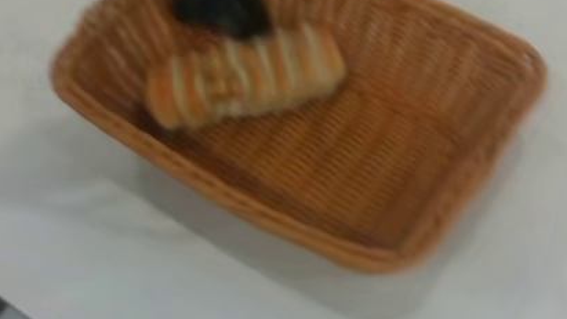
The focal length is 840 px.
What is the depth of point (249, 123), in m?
0.629
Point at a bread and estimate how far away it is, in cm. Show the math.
Pixel: (249, 71)
Edges: (144, 100), (343, 55)
Span in pixels = √((343 - 144)² + (100 - 55)²) = 204 px
Physical span ≈ 14.8 cm
Distance from the camera = focal length × physical span / span in pixels = 840 × 14.8 / 204 = 60.9 cm
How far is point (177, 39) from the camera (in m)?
0.644
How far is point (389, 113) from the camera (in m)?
0.623
